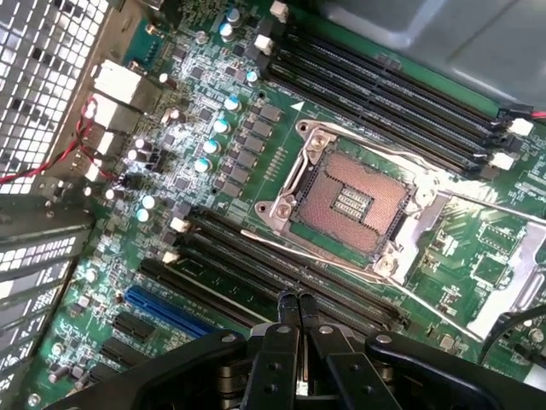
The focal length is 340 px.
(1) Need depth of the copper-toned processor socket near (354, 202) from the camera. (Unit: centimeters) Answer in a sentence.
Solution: The copper-toned processor socket near (354, 202) is at a depth of 20.3cm.
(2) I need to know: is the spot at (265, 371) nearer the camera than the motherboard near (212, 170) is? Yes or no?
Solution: Yes
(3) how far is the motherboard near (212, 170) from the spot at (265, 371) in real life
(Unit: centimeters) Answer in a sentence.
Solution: The spot at (265, 371) and the motherboard near (212, 170) are 14.9cm apart.
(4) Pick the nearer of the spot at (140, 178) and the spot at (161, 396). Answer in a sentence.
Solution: Between the spot at (140, 178) and the spot at (161, 396), the one that comes first in depth is the spot at (161, 396).
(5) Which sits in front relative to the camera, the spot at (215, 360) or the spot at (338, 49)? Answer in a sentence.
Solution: Between the spot at (215, 360) and the spot at (338, 49), the one closer to the camera is the spot at (215, 360).
